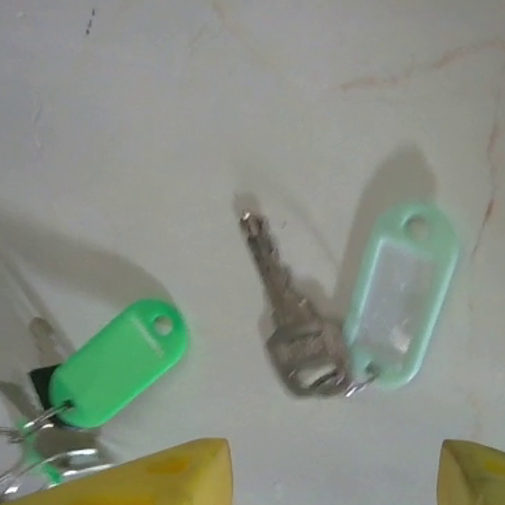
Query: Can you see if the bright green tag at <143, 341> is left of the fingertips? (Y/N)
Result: Y
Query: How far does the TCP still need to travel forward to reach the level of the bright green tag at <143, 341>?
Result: Along the gripper's pointing direction, the bright green tag at <143, 341> lies ahead of the fingertips by 66 mm.
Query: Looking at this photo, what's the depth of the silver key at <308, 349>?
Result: Relative to the camera, the silver key at <308, 349> sits at a depth of 147 mm.
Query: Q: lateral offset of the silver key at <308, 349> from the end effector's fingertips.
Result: The left-right offset of the silver key at <308, 349> with respect to the end effector is 7 mm to the left.
